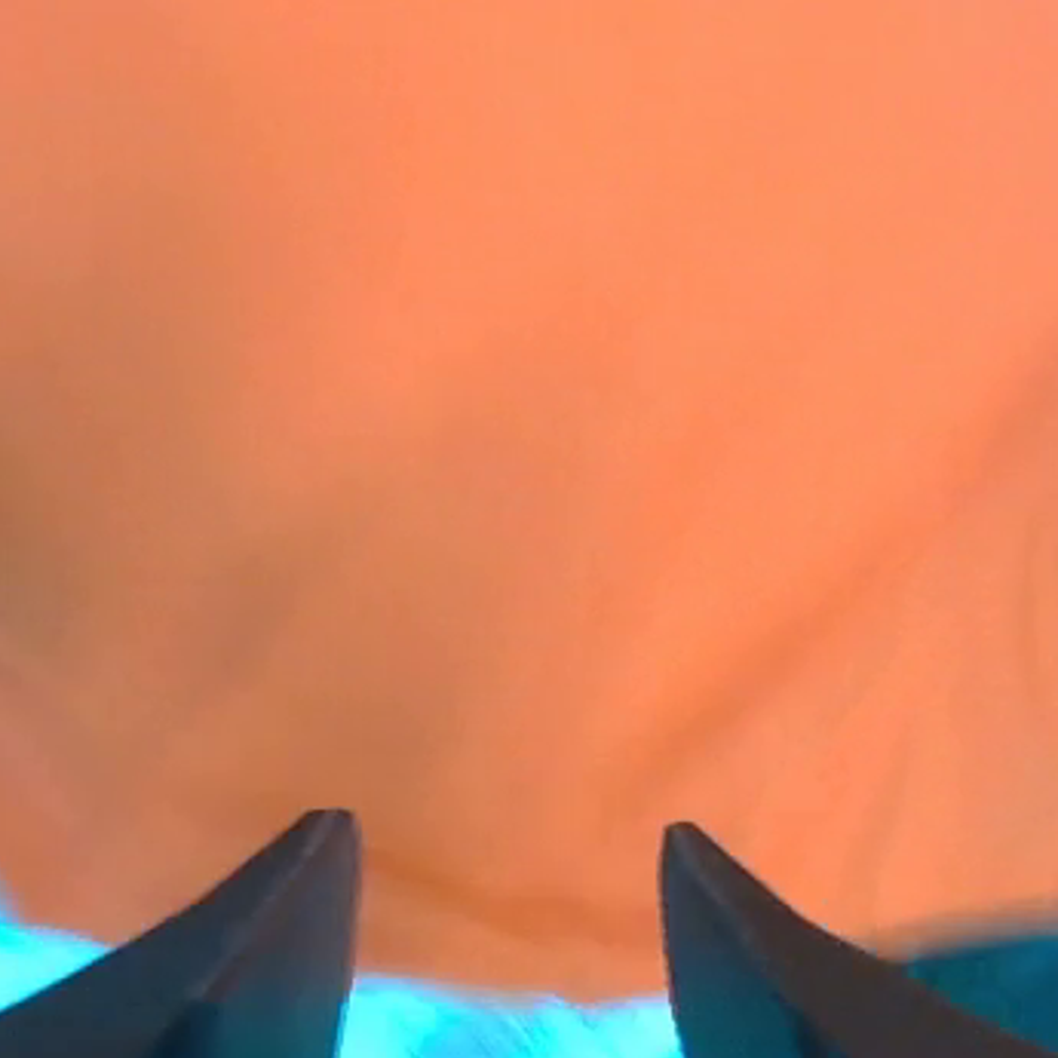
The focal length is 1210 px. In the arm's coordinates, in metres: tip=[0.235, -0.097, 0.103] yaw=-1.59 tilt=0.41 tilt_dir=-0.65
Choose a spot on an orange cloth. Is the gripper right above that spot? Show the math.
Orange cloth: at (544, 406)
Spot straight below the gripper: (387, 552)
Offset right in the image: about 0.030 m
Offset up in the image: about 0.026 m
Image right, in the arm's axes = (cos(yaw), sin(yaw)) = (cos(-1.59), sin(-1.59)) = (-0.019, -1.000)
Image up, in the arm's axes = (-sin(yaw), cos(yaw)) = (1.000, -0.019)
Move = offset right * image right + offset up * image up = 0.030 * (-0.019, -1.000) + 0.026 * (1.000, -0.019) = (0.025, -0.030) m
Goal = tip + move = (0.235, -0.097) + (0.025, -0.030) = (0.260, -0.127) m
Length of the move = sqrt(0.025^2 + (-0.030)^2) = 0.039 m
Lined up (within 0.02 m)? 0.039 >= 0.02, so no
